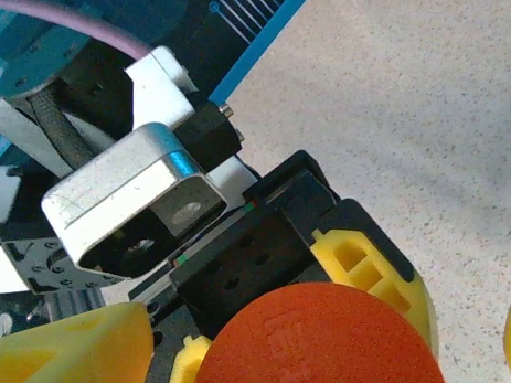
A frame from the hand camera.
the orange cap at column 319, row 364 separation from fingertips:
1 cm
